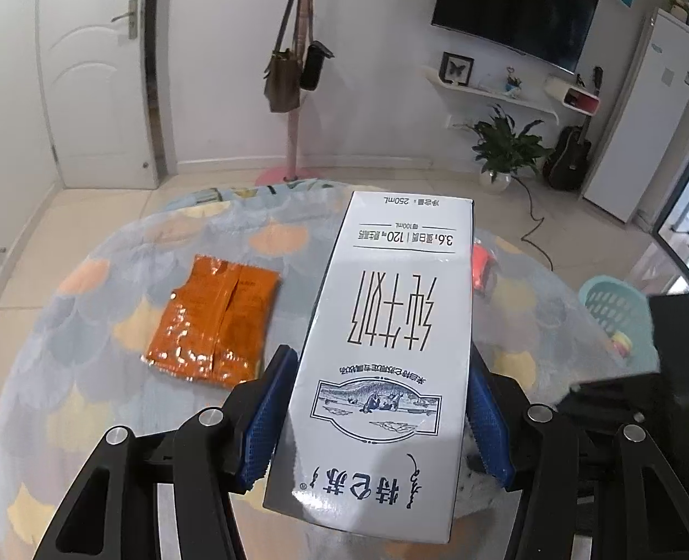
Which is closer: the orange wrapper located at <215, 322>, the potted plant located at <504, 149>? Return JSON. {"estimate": "orange wrapper"}
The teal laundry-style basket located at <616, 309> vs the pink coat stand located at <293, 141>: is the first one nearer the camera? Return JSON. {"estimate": true}
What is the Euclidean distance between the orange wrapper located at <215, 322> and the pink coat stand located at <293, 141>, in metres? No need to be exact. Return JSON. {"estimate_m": 1.40}
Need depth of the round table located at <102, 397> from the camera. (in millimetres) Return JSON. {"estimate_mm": 176}
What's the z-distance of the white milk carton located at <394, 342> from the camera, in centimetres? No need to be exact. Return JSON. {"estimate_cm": 10}
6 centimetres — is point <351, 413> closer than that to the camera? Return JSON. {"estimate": false}
